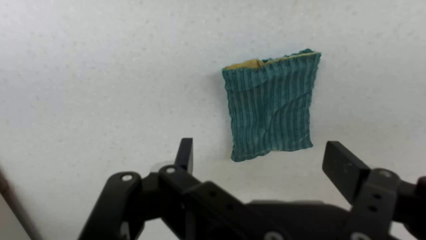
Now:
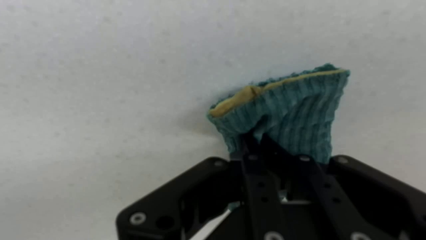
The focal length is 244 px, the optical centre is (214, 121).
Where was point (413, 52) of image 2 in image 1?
[416, 142]
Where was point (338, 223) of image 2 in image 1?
on the gripper
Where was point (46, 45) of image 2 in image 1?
[207, 139]
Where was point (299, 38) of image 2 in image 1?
[347, 136]
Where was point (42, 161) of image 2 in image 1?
hidden
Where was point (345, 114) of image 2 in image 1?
hidden
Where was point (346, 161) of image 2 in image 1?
on the gripper
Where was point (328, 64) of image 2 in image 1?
moved
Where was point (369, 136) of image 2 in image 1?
hidden
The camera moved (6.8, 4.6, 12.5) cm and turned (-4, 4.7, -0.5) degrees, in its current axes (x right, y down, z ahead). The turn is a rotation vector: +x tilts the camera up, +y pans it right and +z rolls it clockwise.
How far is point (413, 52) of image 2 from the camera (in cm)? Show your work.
Match in image 1: (416, 142)
Lens distortion: small
With the camera's turn undone = (416, 142) rotated by (4, -4.7, 0.5) degrees = (384, 126)
Disparity in y = 126 - 52 = 74 px
Pixels from centre = 126 - 121 = 5 px
Depth = (focal length · move down - pixels from centre · move ahead) / disparity = (244 · 4.6 - 5 · 12.5) / 74 = (1122.4 - 62.5) / 74 = 1059.9 / 74 = 14.3 cm
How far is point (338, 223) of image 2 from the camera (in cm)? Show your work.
Match in image 1: it moves with the camera, so can't triangulate
Depth ≈ 7.5 cm
